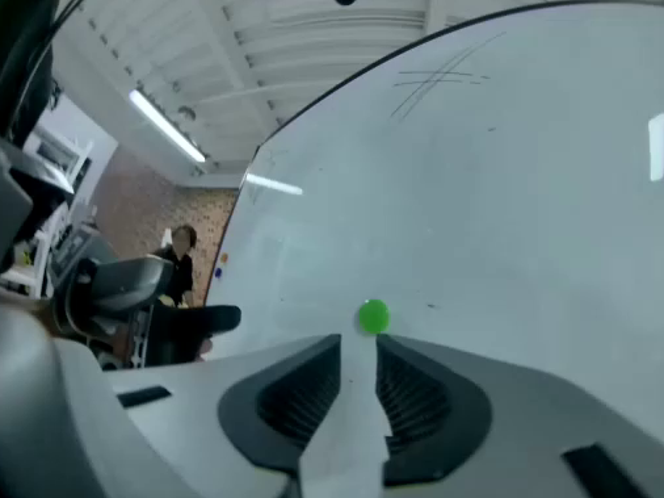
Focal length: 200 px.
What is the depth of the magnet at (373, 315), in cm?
18.8
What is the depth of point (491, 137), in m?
0.162
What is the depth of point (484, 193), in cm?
15.3
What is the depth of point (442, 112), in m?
0.206
